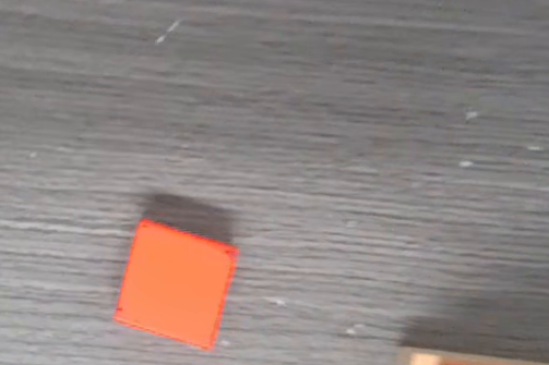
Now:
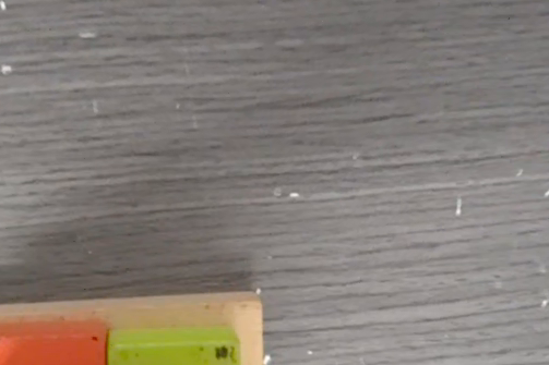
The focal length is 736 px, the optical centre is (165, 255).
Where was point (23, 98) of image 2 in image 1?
[475, 188]
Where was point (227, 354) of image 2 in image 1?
out of view
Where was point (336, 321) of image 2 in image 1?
out of view
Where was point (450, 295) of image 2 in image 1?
out of view
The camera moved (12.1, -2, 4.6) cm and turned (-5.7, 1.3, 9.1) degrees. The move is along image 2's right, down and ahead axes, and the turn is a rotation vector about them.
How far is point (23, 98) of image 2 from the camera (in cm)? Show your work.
Match in image 1: (475, 188)
Lens distortion: small, but non-square pixels can throw off triangulation
Depth by eye ≈ 18.2 cm
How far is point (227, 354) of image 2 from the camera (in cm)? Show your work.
Match in image 1: out of view, so can't triangulate
Depth by eye ≈ 16.3 cm
